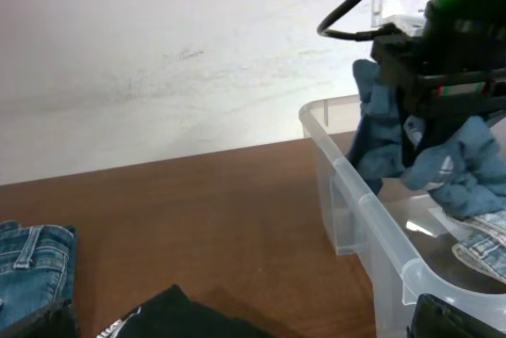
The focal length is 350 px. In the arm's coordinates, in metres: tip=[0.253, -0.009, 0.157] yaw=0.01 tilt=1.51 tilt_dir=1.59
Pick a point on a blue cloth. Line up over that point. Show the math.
Blue cloth: at (460, 175)
Spot straight below the gripper: below the image
Gap right in the image ~ 0.155 m
Gap up in the image ~ 0.167 m
Image right, in the arm's axes = (cos(yaw), sin(yaw)) = (cos(0.01), sin(0.01)) = (1.000, 0.010)
Image up, in the arm's axes = (-sin(yaw), cos(yaw)) = (-0.010, 1.000)
Move = gap right * image right + gap up * image up = 0.155 * (1.000, 0.010) + 0.167 * (-0.010, 1.000) = (0.153, 0.169) m
Target = tip + move = (0.253, -0.009) + (0.153, 0.169) = (0.406, 0.160) m
Distance to move = sqrt(0.153**2 + 0.169**2) = 0.228 m
Lined up before moving (within 0.02 m)? 0.228 >= 0.02, so no
